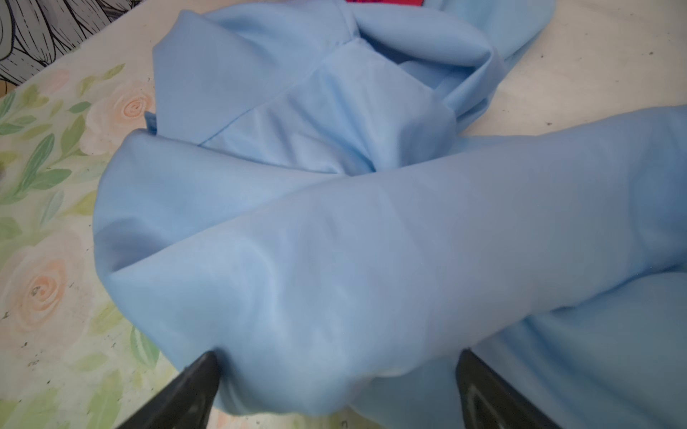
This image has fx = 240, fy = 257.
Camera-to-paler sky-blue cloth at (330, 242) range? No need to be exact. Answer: It's roughly 9 centimeters from the lens.
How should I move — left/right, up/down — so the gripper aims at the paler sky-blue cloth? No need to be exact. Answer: Go 0 centimeters left and 4 centimeters up.
